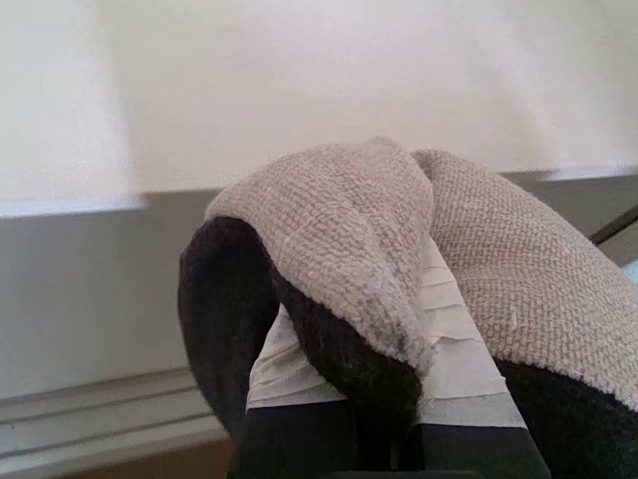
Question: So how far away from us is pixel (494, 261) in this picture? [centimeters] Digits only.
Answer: 12.3

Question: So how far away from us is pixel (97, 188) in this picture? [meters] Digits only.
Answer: 0.324

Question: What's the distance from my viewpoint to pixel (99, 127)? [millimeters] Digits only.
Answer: 349

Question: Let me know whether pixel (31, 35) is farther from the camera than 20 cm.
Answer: Yes.

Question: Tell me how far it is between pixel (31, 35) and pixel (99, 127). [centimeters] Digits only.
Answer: 9.5

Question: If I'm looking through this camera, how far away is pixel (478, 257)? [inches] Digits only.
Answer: 4.9

